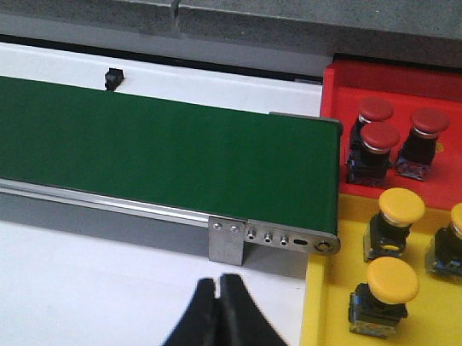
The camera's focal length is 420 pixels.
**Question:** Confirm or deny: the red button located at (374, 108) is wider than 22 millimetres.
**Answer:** Yes.

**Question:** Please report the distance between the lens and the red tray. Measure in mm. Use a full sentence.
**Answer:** The red tray appears at a camera distance of 485 millimetres.

